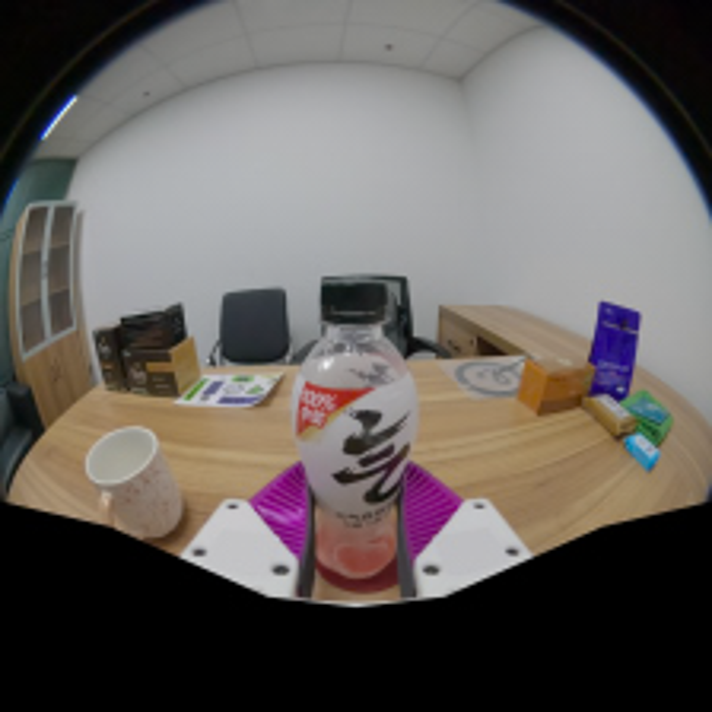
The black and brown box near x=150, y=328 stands 16 centimetres high.
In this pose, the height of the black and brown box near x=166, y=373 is 9 centimetres.
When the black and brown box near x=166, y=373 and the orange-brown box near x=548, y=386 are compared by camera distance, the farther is the black and brown box.
